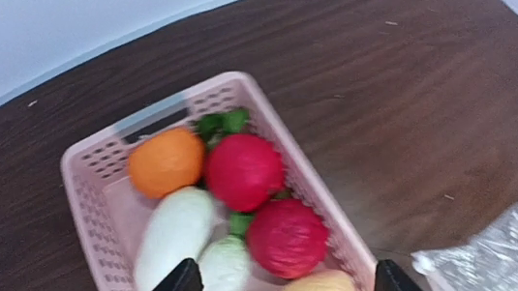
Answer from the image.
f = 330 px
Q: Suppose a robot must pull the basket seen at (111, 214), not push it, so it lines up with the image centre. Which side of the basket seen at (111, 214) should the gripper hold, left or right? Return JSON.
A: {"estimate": "right"}
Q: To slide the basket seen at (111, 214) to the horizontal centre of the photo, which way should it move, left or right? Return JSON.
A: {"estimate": "right"}
